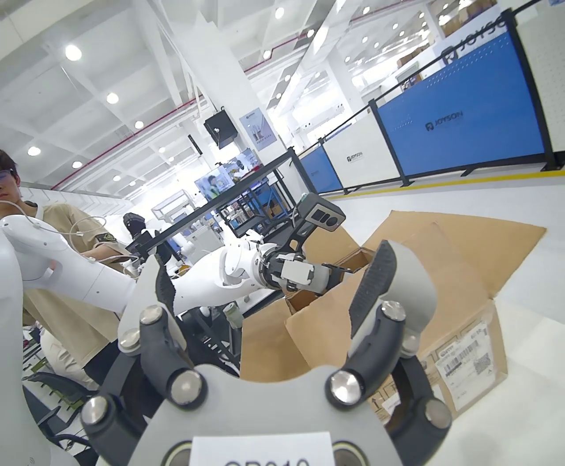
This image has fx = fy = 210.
Give me the depth of the point at (481,393). Use cm. Tell me briefly.
It's 27.3 centimetres away.
which is deeper the point at (236,409) or the point at (242,80)
Tell me briefly.
I think the point at (242,80).
Let me know whether the point at (265,142) is farther from the camera than 800 centimetres.
No
